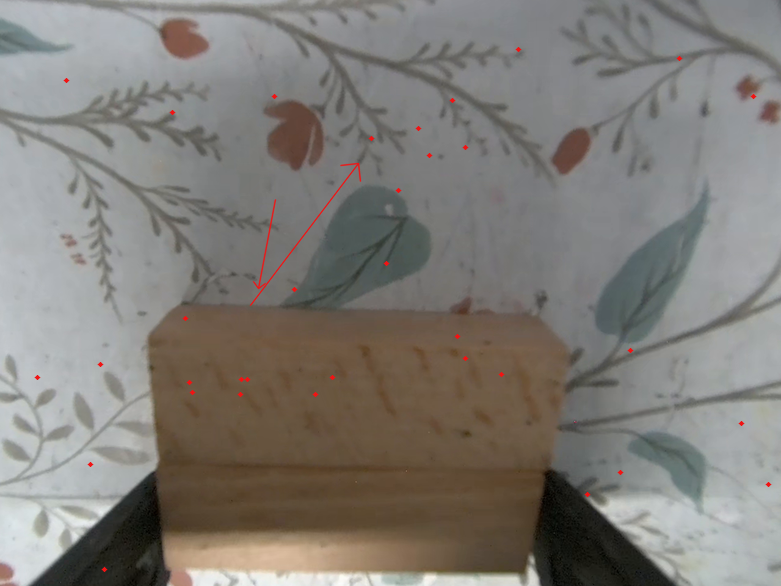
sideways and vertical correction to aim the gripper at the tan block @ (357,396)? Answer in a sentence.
For the TCP to aim directly at the tan block @ (357,396), the required in-plane correction is 0.001 metres to the right and 0.033 metres up.

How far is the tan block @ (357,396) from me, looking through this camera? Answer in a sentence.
The distance from the camera to the tan block @ (357,396) is 0.074 metres.

